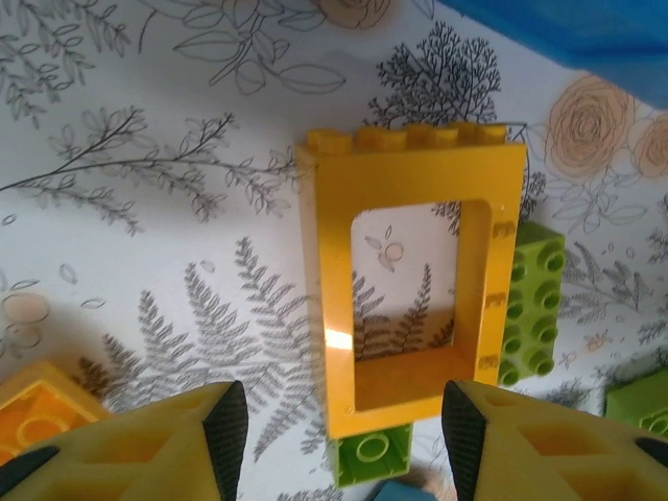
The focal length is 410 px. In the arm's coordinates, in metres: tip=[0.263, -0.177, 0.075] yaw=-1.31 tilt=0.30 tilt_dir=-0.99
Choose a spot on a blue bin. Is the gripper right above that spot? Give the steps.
Blue bin: at (613, 39)
Going straight down, the gripper lands at: (306, 313)
Offset right in the picture: about 0.073 m
Offset up in the picture: about 0.078 m
Picture right, in the arm's axes = (cos(yaw), sin(yaw)) = (cos(-1.31), sin(-1.31)) = (0.258, -0.966)
Picture up, in the arm's axes = (-sin(yaw), cos(yaw)) = (0.966, 0.258)
Move = offset right * picture right + offset up * picture up = 0.073 * (0.258, -0.966) + 0.078 * (0.966, 0.258) = (0.094, -0.050) m
Goal = tip + move = (0.263, -0.177) + (0.094, -0.050) = (0.357, -0.227) m
Distance to move = sqrt(0.094^2 + (-0.050)^2) = 0.106 m
Lined up (within 0.02 m)? 0.106 >= 0.02, so no
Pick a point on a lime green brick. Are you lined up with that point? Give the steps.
Lime green brick: at (372, 456)
Going straight down, the gripper lands at: (306, 313)
Offset right in the picture: about 0.023 m
Offset up in the picture: about -0.068 m
Picture right, in the arm's axes = (cos(yaw), sin(yaw)) = (cos(-1.31), sin(-1.31)) = (0.258, -0.966)
Picture up, in the arm's axes = (-sin(yaw), cos(yaw)) = (0.966, 0.258)
Move = offset right * picture right + offset up * picture up = 0.023 * (0.258, -0.966) + (-0.068) * (0.966, 0.258) = (-0.060, -0.040) m
Goal = tip + move = (0.263, -0.177) + (-0.060, -0.040) = (0.203, -0.217) m
Distance to move = sqrt((-0.060)^2 + (-0.040)^2) = 0.072 m
Lined up (within 0.02 m)? 0.072 >= 0.02, so no
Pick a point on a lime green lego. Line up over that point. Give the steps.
Lime green lego: at (534, 297)
Going straight down, the gripper lands at: (306, 313)
Offset right in the picture: about 0.090 m
Offset up in the picture: about -0.007 m (as if seen from straight overhead; perspective puts the point's pixel above the landing spot)
Picture right, in the arm's axes = (cos(yaw), sin(yaw)) = (cos(-1.31), sin(-1.31)) = (0.258, -0.966)
Picture up, in the arm's axes = (-sin(yaw), cos(yaw)) = (0.966, 0.258)
Move = offset right * picture right + offset up * picture up = 0.090 * (0.258, -0.966) + (-0.007) * (0.966, 0.258) = (0.016, -0.089) m
Goal = tip + move = (0.263, -0.177) + (0.016, -0.089) = (0.279, -0.266) m
Distance to move = sqrt(0.016^2 + (-0.089)^2) = 0.090 m
Lined up to begin with (within 0.02 m)? 0.090 >= 0.02, so no
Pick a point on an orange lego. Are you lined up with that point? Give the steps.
Orange lego: at (370, 169)
Going straight down, the gripper lands at: (306, 313)
Offset right in the picture: about 0.017 m
Offset up in the picture: about 0.047 m
Picture right, in the arm's axes = (cos(yaw), sin(yaw)) = (cos(-1.31), sin(-1.31)) = (0.258, -0.966)
Picture up, in the arm's axes = (-sin(yaw), cos(yaw)) = (0.966, 0.258)
Move = offset right * picture right + offset up * picture up = 0.017 * (0.258, -0.966) + 0.047 * (0.966, 0.258) = (0.050, -0.004) m
Goal = tip + move = (0.263, -0.177) + (0.050, -0.004) = (0.313, -0.181) m
Distance to move = sqrt(0.050^2 + (-0.004)^2) = 0.050 m
Lined up (within 0.02 m)? 0.050 >= 0.02, so no
